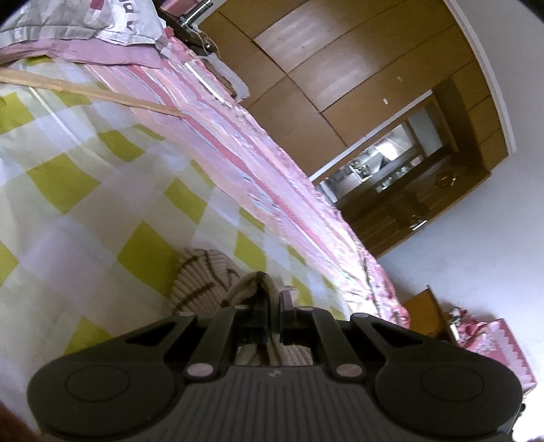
For this image, determine the depth of the surface at (x=157, y=255).
20.5cm

For the surface at (x=114, y=189) and the surface at (x=300, y=105), which is farther from the camera?
the surface at (x=300, y=105)

What depth does the camera see the surface at (x=58, y=269) at?
11.9cm

